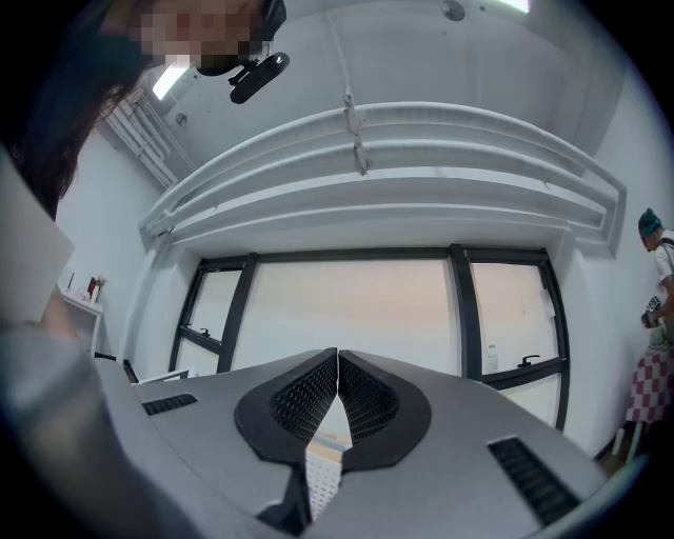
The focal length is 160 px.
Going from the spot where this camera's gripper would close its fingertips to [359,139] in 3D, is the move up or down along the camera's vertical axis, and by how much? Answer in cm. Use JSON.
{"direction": "up", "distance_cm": 67.7}

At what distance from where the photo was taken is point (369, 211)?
0.935 meters

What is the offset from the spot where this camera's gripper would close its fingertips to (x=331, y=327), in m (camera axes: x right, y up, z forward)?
(-0.042, -0.324, 0.895)

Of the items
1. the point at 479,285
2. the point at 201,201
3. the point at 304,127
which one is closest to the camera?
the point at 304,127

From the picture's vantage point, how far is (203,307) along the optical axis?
1346 millimetres

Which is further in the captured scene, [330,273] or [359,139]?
[330,273]

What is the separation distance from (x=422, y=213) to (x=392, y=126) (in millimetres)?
502

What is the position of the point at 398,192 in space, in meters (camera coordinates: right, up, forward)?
(0.385, 0.504, 0.926)

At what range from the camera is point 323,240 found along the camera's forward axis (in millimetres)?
1119

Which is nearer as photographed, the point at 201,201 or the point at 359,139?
the point at 359,139

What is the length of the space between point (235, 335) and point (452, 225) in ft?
5.729

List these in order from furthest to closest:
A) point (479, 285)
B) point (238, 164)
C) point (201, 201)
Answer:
point (201, 201) → point (479, 285) → point (238, 164)

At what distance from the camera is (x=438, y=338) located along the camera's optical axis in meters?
0.822

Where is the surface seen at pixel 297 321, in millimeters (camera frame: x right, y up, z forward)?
(-290, -362, 1070)

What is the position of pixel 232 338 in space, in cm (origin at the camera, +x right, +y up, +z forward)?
(-85.1, -54.5, 107.5)

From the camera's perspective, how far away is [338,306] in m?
1.052

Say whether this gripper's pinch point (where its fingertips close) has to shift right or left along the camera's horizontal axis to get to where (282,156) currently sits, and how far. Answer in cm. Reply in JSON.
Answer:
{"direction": "left", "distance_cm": 34.1}

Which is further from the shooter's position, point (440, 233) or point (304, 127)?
point (440, 233)

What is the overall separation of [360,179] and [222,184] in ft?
3.278

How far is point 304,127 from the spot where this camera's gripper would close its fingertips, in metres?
0.898

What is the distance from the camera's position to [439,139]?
24.36 inches

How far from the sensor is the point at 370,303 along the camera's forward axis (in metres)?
1.016

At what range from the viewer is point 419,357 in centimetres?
80.7

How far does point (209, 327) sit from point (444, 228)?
2099 millimetres

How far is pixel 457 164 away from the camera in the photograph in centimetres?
64.9

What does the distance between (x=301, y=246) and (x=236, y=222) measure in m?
0.683

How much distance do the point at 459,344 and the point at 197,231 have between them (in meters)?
2.581
